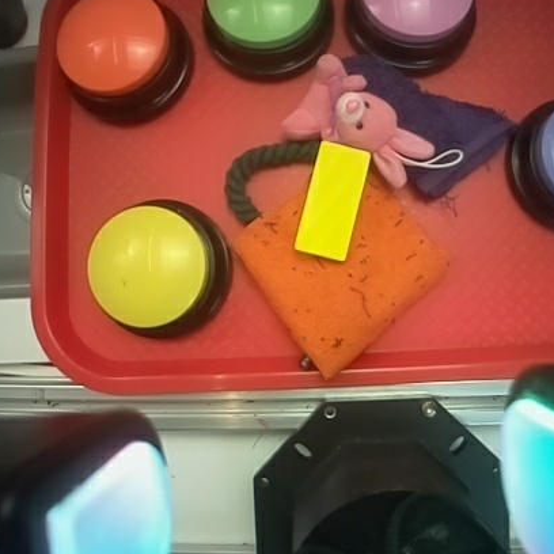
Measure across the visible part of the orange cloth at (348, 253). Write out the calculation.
Actual size ~ 10.3 cm
Endpoints: (275, 313), (406, 207)
Apparent size = sqrt((406 - 275)**2 + (313 - 207)**2) = 169 px
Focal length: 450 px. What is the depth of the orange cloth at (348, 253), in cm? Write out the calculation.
Depth = focal length * actual size / apparent size = 450 * 10.3 / 169 = 27.4 cm
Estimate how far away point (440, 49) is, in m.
0.281
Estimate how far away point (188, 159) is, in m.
0.290
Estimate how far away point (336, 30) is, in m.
0.297
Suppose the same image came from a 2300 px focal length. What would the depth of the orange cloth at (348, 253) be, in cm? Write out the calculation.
Depth = focal length * actual size / apparent size = 2300 * 10.3 / 169 = 140.2 cm
